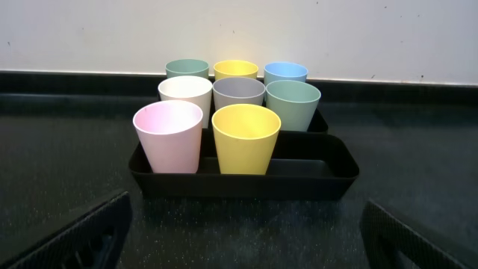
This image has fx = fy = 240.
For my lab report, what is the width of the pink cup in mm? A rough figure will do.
66
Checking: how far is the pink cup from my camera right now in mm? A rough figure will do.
245
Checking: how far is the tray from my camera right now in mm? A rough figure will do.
265
